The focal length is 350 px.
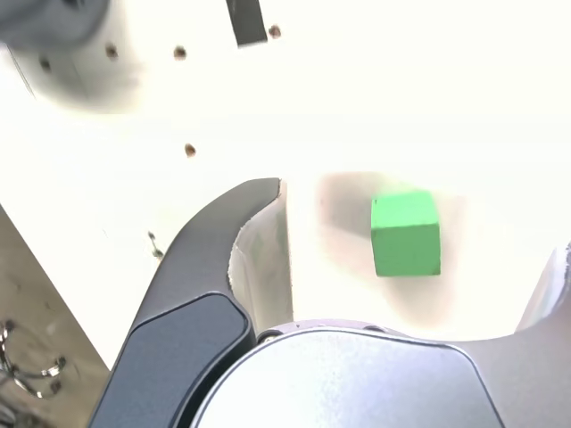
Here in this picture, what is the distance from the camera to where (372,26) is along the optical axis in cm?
19.2

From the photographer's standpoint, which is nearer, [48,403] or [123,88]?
[123,88]

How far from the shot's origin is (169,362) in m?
0.063

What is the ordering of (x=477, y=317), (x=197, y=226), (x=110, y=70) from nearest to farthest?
(x=197, y=226) → (x=110, y=70) → (x=477, y=317)

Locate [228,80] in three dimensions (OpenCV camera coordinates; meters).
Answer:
(-0.035, -0.087, 0.226)

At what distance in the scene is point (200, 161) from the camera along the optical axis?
0.864 feet

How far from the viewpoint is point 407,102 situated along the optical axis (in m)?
0.209

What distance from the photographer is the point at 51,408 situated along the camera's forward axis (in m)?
2.415

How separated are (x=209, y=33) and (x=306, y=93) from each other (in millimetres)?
70

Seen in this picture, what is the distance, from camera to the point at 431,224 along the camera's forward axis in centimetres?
20.0

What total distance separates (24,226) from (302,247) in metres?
0.286

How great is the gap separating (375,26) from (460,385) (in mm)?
193

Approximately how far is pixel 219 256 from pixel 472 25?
187mm

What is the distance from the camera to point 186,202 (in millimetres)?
286

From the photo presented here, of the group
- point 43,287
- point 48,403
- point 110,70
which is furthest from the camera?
point 48,403

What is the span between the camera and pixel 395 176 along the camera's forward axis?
235mm

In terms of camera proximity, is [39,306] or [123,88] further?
[39,306]

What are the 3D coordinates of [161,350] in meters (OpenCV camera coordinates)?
(-0.023, 0.026, 0.065)

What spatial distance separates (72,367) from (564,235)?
8.122 feet

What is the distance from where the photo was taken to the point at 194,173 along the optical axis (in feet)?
0.885

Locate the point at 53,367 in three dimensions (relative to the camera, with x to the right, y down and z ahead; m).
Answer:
(-1.339, 0.898, 2.018)

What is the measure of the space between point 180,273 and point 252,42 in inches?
6.93

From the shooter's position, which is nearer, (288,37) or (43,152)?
(288,37)
